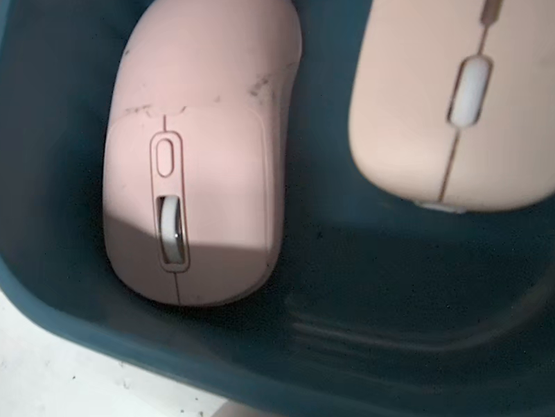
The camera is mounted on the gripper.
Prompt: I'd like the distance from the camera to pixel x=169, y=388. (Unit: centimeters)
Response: 15.7

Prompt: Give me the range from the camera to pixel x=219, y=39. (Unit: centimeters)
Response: 14.2

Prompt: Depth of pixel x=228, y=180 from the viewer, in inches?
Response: 5.3

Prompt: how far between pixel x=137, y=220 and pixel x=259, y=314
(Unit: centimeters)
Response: 4.7

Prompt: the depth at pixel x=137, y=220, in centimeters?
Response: 13.8

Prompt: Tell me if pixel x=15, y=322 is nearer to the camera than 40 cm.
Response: yes

